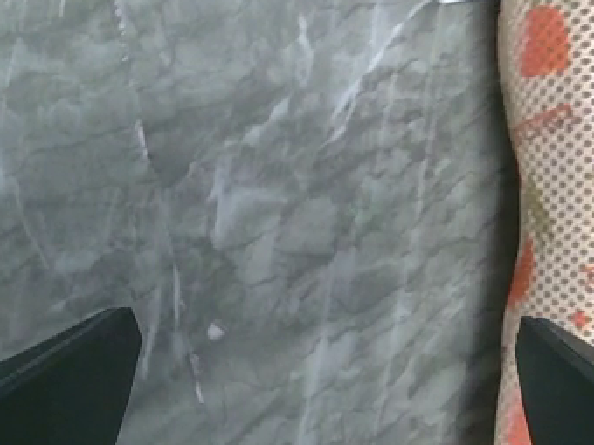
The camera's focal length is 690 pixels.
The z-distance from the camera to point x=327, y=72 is 20.6 cm.
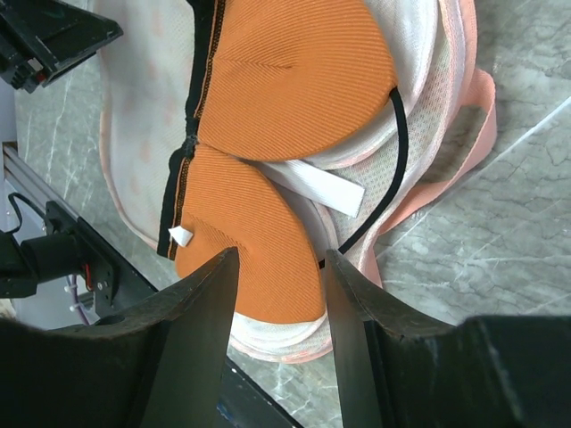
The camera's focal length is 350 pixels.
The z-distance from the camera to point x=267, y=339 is 26.8 cm.
